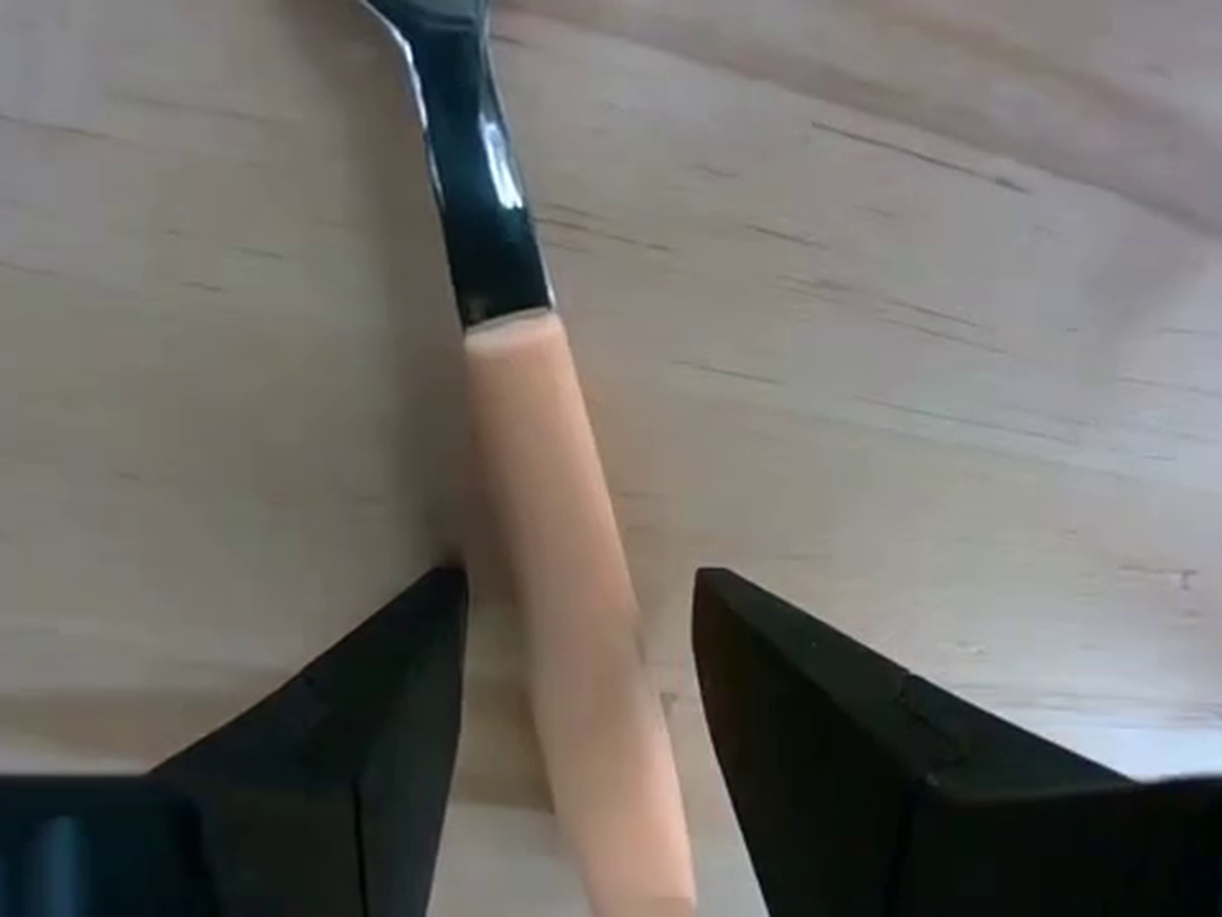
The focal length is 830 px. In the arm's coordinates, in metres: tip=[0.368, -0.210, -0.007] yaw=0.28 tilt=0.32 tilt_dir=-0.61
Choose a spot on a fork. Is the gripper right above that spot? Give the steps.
Fork: at (546, 485)
Spot straight below the gripper: (588, 609)
Error right in the picture ~ -0.005 m
Error up in the picture ~ 0.021 m
Picture right, in the arm's axes = (cos(yaw), sin(yaw)) = (cos(0.28), sin(0.28)) = (0.961, 0.276)
Picture up, in the arm's axes = (-sin(yaw), cos(yaw)) = (-0.276, 0.961)
Move = error right * picture right + error up * picture up = -0.005 * (0.961, 0.276) + 0.021 * (-0.276, 0.961) = (-0.011, 0.019) m
Target = tip + move = (0.368, -0.210) + (-0.011, 0.019) = (0.357, -0.191) m
Length of the move = sqrt((-0.011)**2 + 0.019**2) = 0.022 m
Lined up (within 0.02 m)? 0.022 >= 0.02, so no
